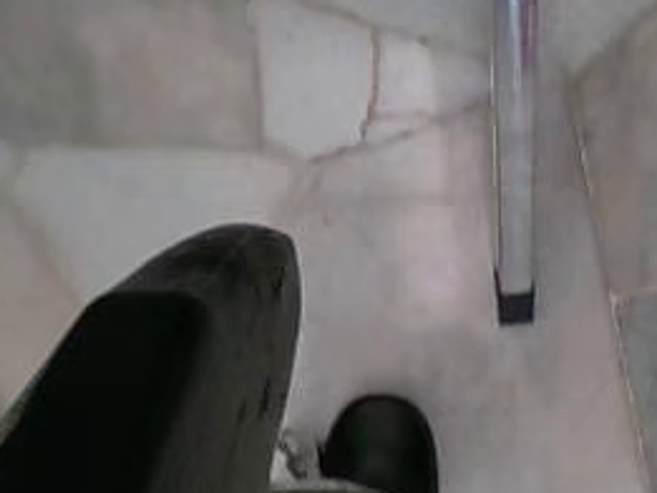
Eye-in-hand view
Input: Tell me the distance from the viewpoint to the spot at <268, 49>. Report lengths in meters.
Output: 0.631 meters
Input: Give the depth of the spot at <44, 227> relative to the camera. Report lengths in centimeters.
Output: 64.6 centimeters
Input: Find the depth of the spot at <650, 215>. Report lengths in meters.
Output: 0.605 meters
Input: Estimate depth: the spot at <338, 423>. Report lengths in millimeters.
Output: 622 millimeters
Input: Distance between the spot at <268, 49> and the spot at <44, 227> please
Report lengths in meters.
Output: 0.175 meters
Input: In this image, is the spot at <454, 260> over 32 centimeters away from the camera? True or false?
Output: true
